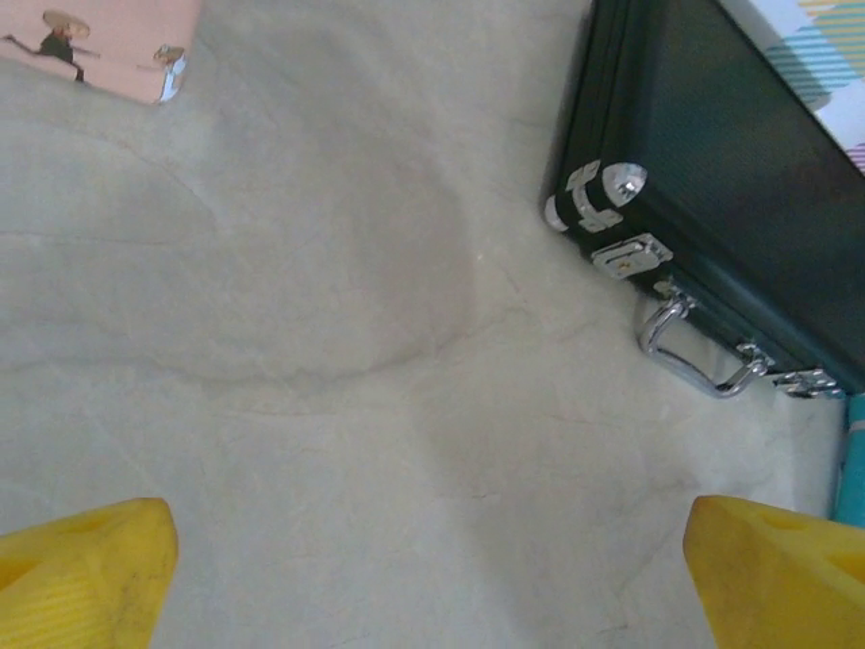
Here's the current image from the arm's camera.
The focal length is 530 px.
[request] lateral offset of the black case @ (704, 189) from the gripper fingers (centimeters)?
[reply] right 15.9 cm
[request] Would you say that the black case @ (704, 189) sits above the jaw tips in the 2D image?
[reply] yes
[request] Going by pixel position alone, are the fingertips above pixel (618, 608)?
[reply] yes
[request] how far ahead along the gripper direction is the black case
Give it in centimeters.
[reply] about 23.5 cm
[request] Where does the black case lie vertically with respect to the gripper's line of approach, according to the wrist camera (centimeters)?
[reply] up 1.0 cm
